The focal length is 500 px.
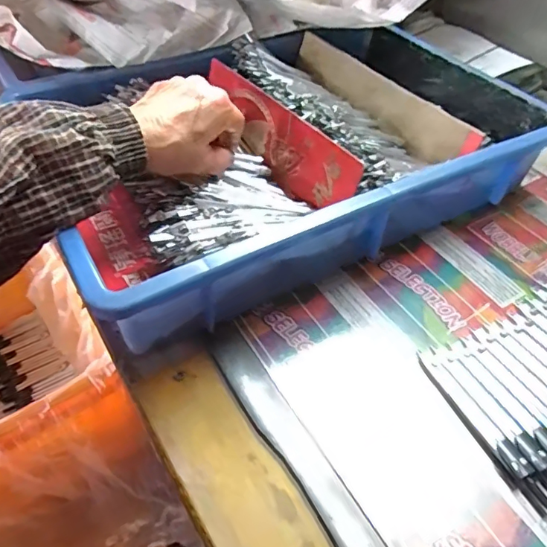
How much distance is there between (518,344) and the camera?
363mm

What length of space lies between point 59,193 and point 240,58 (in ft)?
0.93

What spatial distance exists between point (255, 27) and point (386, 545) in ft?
1.59

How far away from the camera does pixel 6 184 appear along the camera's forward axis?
0.28 metres

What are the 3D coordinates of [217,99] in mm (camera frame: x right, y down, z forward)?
(-42, -130, 367)

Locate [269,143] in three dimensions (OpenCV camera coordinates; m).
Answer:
(-0.004, -0.119, 0.449)

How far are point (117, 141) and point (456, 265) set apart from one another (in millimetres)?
287

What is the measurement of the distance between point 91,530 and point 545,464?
52.0 centimetres

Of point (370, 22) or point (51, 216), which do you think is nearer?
point (51, 216)

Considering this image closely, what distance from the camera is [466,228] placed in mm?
449

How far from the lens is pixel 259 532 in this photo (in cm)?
27.2

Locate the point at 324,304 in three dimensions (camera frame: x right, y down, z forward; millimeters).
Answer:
(39, 24, 383)

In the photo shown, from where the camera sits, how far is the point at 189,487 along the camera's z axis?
287mm

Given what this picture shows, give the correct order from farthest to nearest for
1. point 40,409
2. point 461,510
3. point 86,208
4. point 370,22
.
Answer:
point 370,22 → point 40,409 → point 86,208 → point 461,510

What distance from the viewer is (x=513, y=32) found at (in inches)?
25.97

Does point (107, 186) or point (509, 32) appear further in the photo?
point (509, 32)

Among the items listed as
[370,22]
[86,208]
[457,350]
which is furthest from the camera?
[370,22]

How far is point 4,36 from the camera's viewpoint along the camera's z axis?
46.3 cm

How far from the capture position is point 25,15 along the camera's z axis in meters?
0.50

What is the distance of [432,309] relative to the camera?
1.278 ft

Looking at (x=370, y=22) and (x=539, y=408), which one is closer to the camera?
(x=539, y=408)

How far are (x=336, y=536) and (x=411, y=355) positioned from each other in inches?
5.24

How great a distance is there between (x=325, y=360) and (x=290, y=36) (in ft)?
1.23
